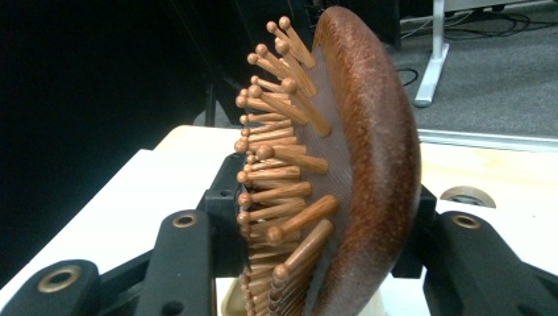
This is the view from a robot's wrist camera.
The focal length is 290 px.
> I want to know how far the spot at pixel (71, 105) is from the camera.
40.2in
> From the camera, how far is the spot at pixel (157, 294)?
2.1in
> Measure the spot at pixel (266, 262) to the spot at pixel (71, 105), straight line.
47.6in
